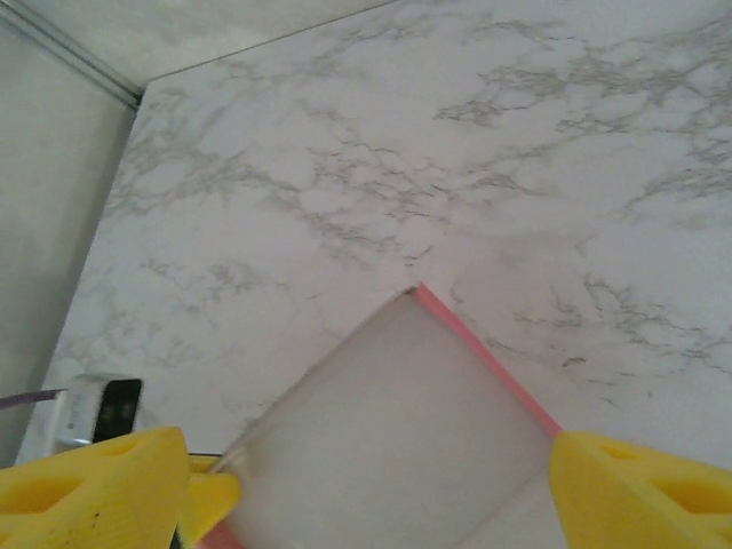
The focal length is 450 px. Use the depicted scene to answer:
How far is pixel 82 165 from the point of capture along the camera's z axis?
0.747m

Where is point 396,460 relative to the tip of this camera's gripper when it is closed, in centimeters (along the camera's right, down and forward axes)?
(1.8, 7.3, 17.6)

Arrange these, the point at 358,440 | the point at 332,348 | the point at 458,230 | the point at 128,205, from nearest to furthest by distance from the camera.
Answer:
the point at 358,440
the point at 458,230
the point at 332,348
the point at 128,205

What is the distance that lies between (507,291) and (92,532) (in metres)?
0.326

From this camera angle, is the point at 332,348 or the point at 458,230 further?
the point at 332,348

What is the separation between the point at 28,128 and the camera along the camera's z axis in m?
0.680

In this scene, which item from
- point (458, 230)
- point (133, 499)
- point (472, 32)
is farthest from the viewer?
point (472, 32)

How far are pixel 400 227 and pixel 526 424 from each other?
21.3cm

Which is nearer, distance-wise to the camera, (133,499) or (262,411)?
(133,499)

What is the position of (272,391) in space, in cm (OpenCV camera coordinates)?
(-9.0, 10.9, 43.4)

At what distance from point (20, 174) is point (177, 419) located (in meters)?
0.481

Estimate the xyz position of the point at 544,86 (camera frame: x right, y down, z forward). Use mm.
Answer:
(157, -168, 390)

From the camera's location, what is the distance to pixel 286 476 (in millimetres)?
273

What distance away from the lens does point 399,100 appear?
46.9 cm

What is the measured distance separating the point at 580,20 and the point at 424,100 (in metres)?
0.150

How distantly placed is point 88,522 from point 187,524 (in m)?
0.202

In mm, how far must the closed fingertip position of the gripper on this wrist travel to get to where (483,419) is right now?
196

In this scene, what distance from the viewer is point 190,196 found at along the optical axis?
60.1 centimetres

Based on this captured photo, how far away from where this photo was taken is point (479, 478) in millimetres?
268

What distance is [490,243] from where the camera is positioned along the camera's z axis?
371mm

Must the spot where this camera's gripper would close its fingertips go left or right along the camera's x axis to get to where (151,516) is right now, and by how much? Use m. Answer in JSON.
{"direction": "left", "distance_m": 0.039}

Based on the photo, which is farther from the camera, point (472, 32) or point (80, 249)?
point (80, 249)

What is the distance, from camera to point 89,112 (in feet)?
2.477

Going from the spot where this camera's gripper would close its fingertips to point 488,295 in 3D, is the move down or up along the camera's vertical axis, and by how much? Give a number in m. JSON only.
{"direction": "up", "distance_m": 0.022}

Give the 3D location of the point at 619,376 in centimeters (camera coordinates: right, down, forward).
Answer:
(16.9, 6.6, 29.8)

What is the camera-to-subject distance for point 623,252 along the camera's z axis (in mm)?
319

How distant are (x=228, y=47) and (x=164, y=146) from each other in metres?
0.174
